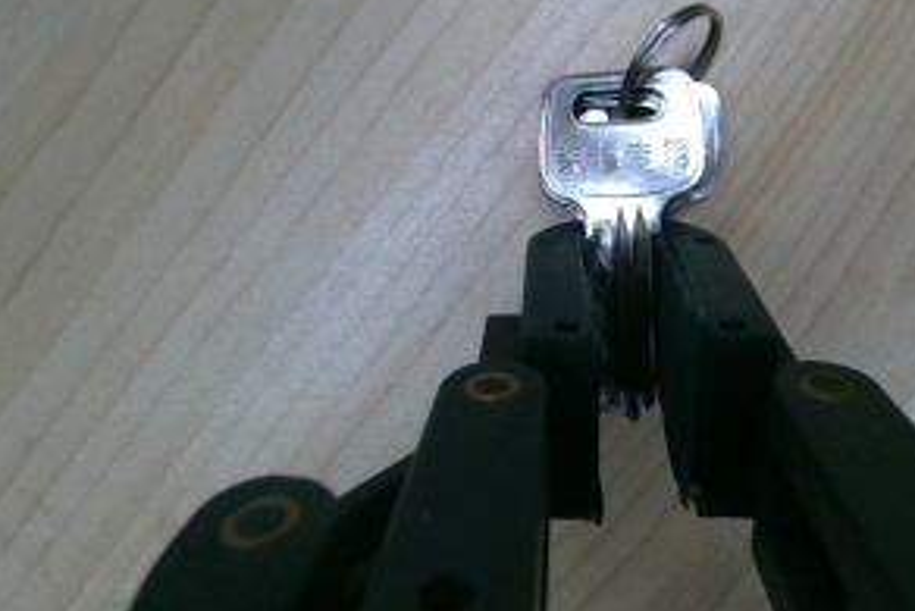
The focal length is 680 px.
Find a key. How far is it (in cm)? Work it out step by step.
Location: (628, 155)
Endpoints: (629, 104), (629, 415)
Size in pixels = 415 - 104 = 311 px
Real size ≈ 4.3 cm
Distance = focal length × real size / size in pixels = 680 × 4.3 / 311 = 9.4 cm
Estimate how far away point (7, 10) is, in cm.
11.6
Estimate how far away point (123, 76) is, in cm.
11.6
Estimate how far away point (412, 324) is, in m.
0.115
